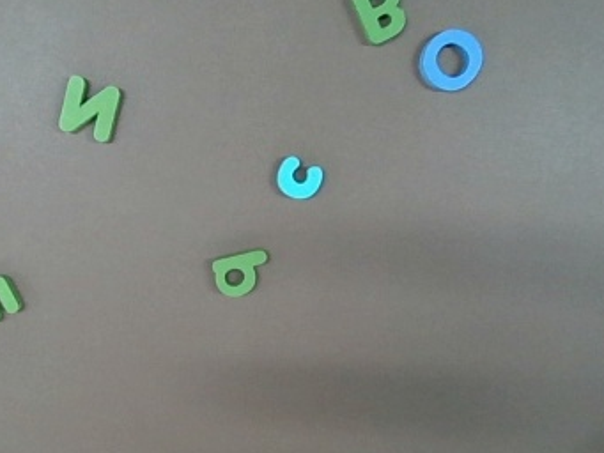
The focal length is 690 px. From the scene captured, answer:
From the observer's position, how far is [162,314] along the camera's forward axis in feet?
1.347

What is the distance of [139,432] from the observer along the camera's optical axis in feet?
1.367

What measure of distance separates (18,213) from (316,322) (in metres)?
0.191

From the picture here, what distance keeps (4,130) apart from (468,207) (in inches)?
10.89

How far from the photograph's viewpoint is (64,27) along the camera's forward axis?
387 millimetres

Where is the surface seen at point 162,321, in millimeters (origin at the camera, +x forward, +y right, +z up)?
(411, -86, -58)

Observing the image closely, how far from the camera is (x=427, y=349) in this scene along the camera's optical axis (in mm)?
434

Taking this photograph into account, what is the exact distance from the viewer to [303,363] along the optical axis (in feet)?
1.395

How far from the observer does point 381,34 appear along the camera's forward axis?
0.403 m

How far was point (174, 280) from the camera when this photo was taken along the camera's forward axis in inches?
16.13

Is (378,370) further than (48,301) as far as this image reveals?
Yes

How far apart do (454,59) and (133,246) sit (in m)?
0.214

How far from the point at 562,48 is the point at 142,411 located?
32.7 cm

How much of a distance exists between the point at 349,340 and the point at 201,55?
0.626 feet

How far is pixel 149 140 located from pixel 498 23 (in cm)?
20.8

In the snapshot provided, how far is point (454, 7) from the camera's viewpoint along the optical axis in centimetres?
41.4

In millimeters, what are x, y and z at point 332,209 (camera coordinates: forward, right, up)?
(417, 17, 9)

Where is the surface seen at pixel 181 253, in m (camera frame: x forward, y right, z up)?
(0.409, -0.072, -0.017)

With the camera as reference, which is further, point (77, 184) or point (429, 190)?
point (429, 190)

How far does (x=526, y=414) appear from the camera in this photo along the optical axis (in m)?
0.447
